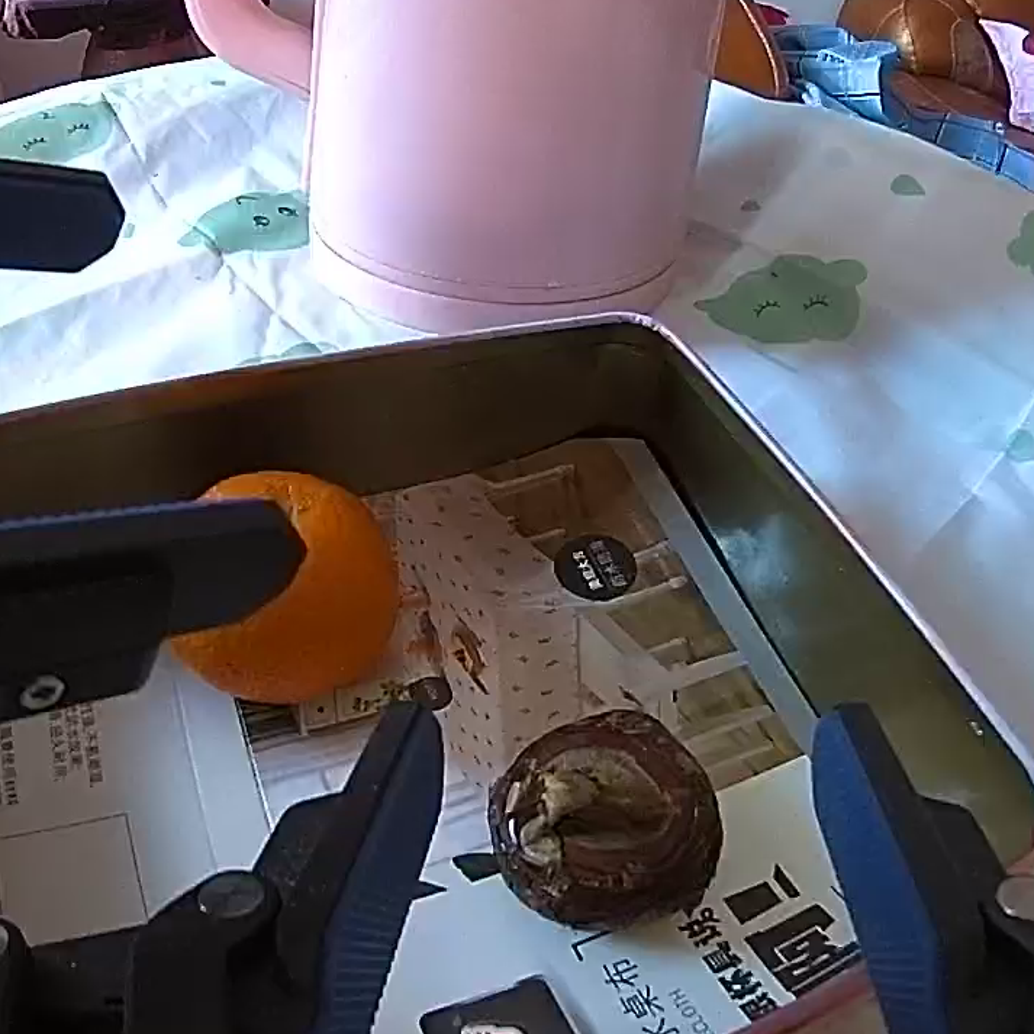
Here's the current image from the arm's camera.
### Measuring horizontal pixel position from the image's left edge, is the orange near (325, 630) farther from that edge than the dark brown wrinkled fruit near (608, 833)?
no

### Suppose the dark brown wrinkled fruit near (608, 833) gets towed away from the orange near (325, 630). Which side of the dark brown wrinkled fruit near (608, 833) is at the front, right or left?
right

